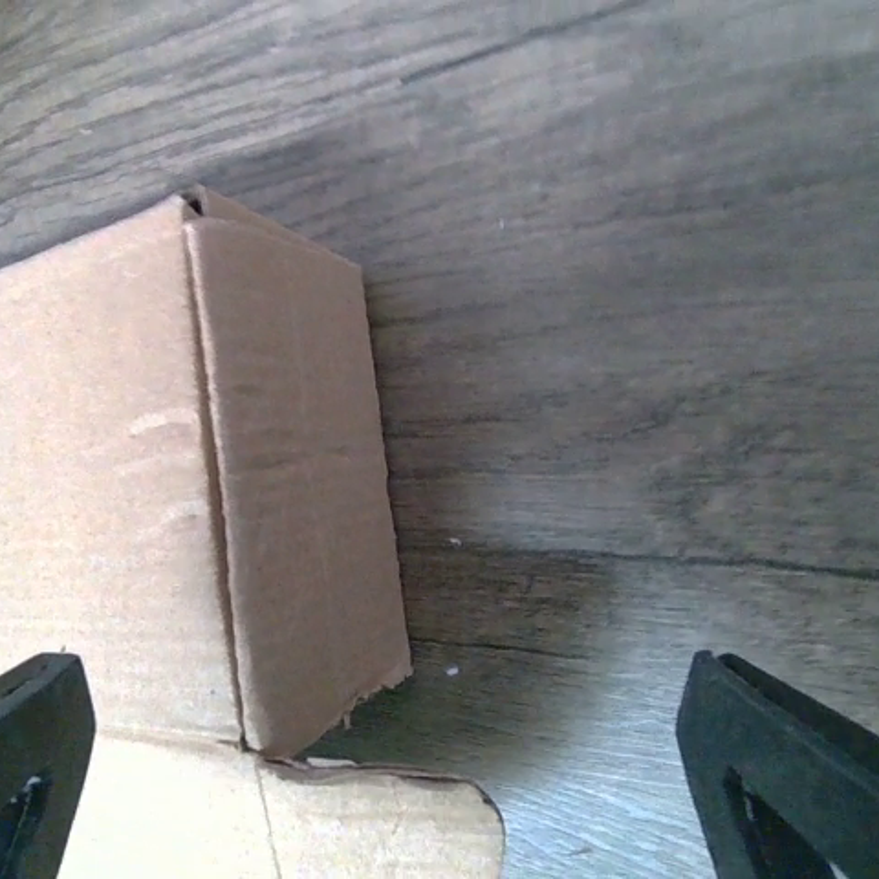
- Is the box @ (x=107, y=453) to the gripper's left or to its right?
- I'm going with left.
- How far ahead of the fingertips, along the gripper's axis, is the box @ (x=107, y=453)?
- I'd say 42 millimetres.
